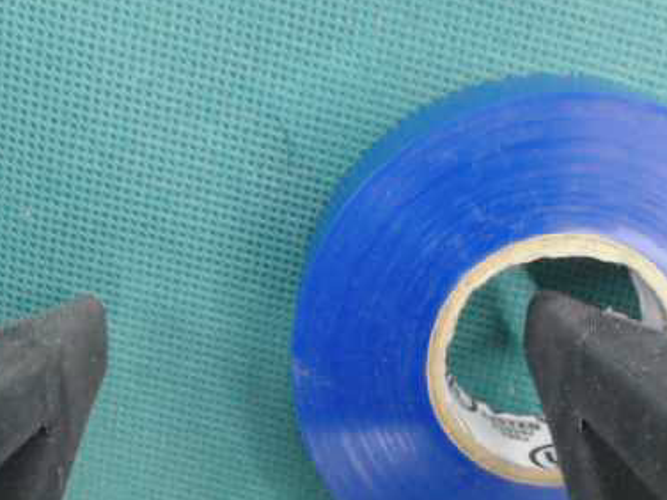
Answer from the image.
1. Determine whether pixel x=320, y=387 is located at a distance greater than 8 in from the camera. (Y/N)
N
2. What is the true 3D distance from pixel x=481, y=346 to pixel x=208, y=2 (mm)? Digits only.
65
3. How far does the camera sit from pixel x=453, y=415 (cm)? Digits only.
15.6
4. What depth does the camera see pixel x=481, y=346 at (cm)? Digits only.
17.0
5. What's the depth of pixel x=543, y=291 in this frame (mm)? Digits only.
161
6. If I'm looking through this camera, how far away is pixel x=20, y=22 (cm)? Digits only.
16.1
